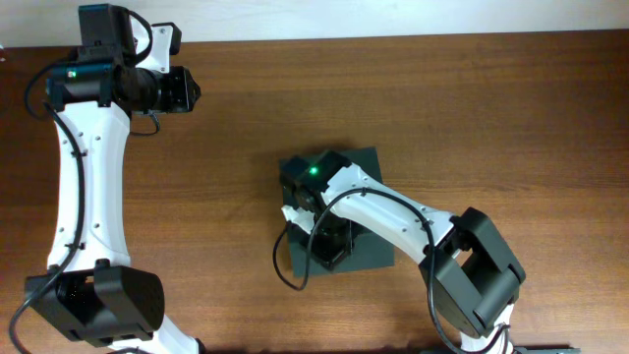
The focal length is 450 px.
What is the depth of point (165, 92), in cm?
64.0
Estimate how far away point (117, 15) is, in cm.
55.9
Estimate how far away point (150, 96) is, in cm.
61.0
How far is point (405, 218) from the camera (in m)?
0.514
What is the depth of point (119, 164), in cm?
49.6
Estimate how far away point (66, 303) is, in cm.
46.3
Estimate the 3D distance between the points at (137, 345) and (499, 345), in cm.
45.8
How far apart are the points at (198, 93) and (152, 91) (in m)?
0.137
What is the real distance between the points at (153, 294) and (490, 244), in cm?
37.0
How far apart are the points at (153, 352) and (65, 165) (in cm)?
25.6
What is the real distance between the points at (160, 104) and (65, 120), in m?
0.181
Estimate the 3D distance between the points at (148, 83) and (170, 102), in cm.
6.0
